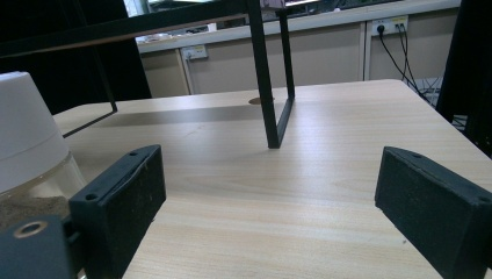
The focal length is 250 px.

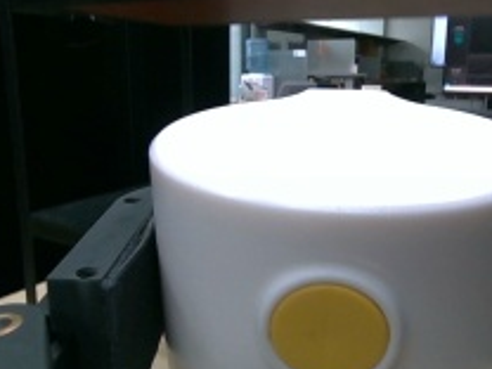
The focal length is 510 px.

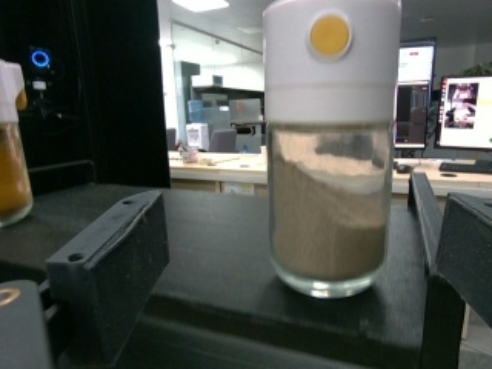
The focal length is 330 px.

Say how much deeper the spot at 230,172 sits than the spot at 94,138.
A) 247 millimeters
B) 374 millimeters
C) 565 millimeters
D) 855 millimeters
A
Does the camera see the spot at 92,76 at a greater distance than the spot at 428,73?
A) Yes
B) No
B
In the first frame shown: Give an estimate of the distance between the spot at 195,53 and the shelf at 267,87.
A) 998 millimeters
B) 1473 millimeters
B
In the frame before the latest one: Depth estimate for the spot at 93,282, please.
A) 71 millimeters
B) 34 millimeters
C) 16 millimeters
A
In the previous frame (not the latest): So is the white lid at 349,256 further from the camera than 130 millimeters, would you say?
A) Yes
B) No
B
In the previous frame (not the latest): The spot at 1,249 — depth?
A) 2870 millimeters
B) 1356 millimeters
B
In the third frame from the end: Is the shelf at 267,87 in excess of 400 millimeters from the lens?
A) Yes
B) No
B
